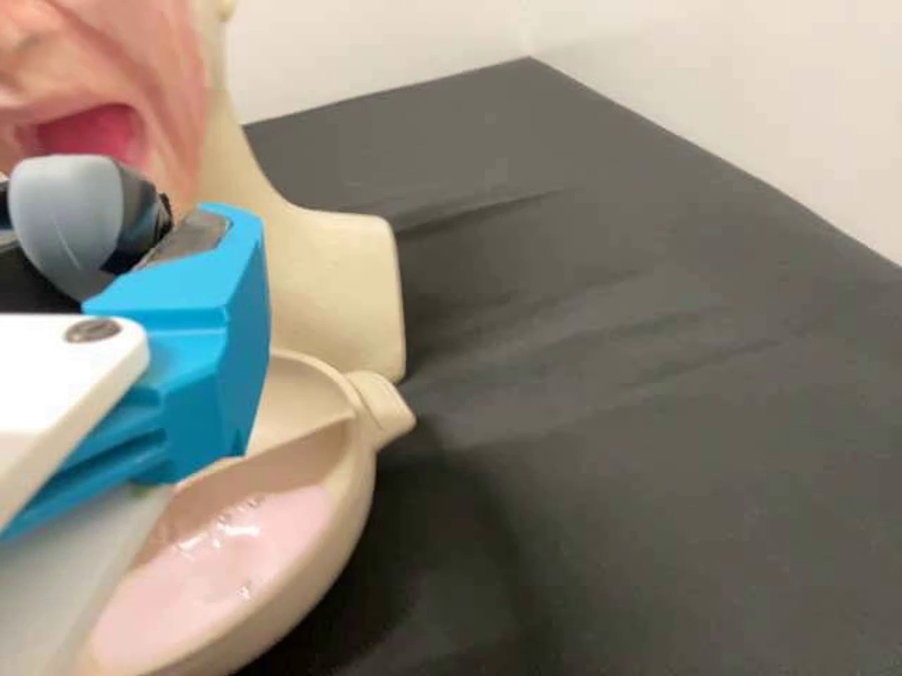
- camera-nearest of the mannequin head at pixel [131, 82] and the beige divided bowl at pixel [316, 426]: The mannequin head
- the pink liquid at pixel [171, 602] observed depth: 25.4 cm
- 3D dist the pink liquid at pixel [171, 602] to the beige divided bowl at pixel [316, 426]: 9.0 cm
